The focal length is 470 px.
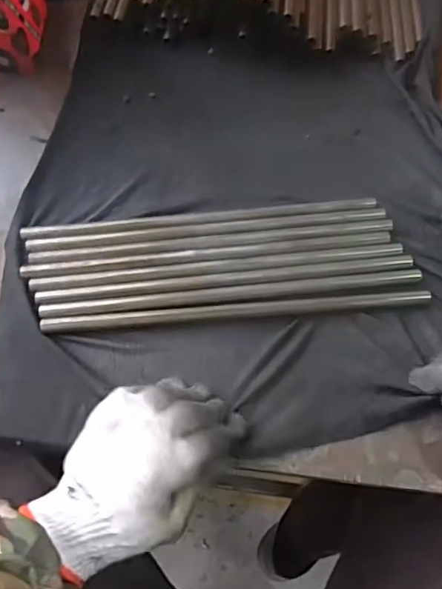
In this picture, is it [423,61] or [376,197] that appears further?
[423,61]

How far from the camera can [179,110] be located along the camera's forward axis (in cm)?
54.6

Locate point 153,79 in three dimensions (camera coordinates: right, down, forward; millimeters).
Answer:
(-80, -256, 569)

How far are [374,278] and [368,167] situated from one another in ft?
0.440

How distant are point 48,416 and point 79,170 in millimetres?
263

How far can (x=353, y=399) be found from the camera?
0.395 metres

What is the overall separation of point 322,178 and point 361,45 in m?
0.194

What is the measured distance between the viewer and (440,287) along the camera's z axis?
445 millimetres

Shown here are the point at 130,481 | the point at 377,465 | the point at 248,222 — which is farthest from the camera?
the point at 248,222

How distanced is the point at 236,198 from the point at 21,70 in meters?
0.312

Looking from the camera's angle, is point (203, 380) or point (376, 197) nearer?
point (203, 380)

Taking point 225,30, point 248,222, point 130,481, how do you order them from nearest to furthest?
point 130,481 → point 248,222 → point 225,30

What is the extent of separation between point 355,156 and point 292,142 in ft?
0.232

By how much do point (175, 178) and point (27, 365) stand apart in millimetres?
239

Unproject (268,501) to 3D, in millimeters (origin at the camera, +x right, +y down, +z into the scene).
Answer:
(99, 431, 981)

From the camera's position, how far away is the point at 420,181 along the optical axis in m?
0.490

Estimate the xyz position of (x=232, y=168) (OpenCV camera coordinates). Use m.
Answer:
(0.012, -0.136, 0.512)

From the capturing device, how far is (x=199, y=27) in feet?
1.921

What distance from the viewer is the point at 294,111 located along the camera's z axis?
54.4cm

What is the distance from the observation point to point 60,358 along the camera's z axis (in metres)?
0.412

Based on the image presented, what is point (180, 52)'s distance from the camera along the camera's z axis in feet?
1.928

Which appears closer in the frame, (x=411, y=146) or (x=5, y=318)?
(x=5, y=318)

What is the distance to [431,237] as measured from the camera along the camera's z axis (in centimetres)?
46.5
